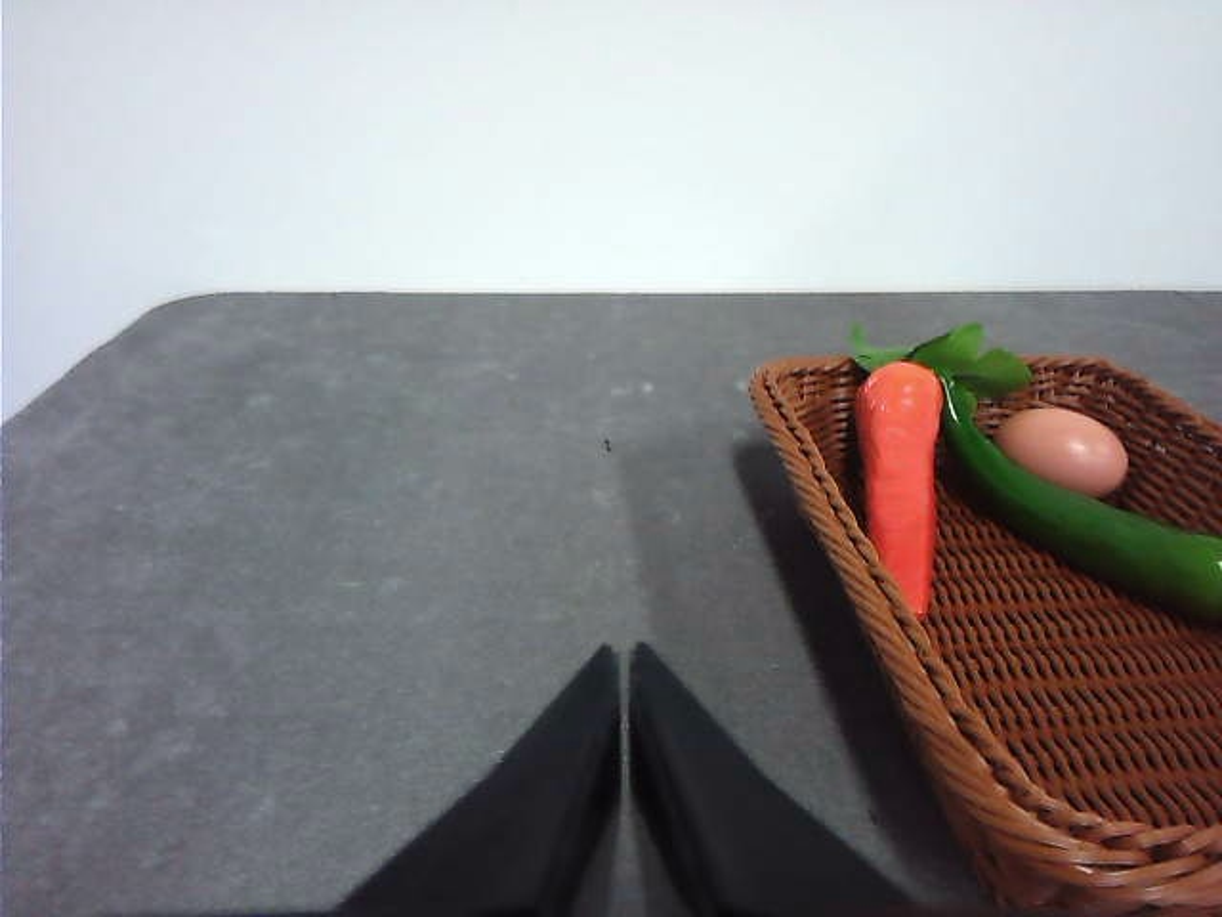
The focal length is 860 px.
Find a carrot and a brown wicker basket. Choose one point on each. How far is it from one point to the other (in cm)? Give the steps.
Carrot: pixel (898, 476), depth: about 35.9 cm
Brown wicker basket: pixel (1011, 669), depth: about 31.3 cm
Offset in the image plane: about 7.3 cm
Depth offset = 35.9 - 31.3 = 4.6 cm
Distance = sqrt(offset in the image plane^2 + depth offset^2) = sqrt(7.3^2 + 4.6^2) = 8.6 cm
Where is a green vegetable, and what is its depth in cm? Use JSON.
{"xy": [1087, 524], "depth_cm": 35.7}
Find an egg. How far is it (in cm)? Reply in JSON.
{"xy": [1062, 447], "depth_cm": 39.8}
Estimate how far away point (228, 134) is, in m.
0.649
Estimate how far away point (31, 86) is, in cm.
62.1
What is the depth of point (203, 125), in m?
0.645
